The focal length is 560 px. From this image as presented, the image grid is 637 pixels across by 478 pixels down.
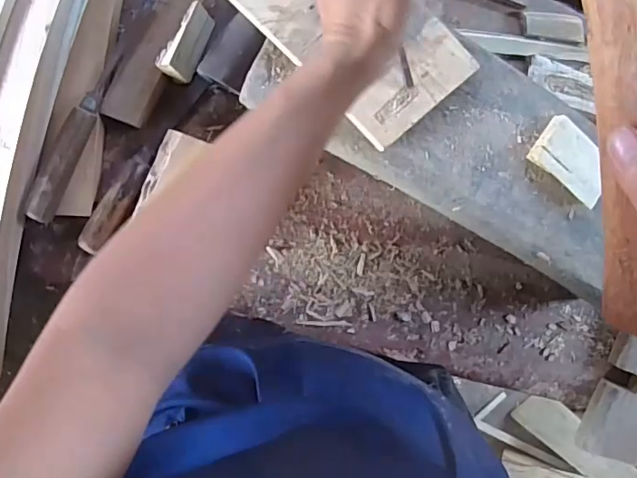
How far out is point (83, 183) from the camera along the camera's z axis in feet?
1.848

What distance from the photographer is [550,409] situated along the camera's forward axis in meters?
1.266

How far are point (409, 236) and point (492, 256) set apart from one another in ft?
0.332

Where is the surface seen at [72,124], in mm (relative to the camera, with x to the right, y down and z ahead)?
(-249, -125, 526)

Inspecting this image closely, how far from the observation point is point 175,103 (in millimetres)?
577

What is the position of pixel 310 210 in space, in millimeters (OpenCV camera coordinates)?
(-9, -32, 613)

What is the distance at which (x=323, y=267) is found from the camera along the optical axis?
24.37 inches

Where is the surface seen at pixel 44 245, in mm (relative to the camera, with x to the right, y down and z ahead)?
(-317, -4, 594)

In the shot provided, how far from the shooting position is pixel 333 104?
0.292 m

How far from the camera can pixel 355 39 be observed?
285mm

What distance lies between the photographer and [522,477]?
113.8 cm

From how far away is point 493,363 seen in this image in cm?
64.4

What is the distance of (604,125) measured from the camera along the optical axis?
0.216m
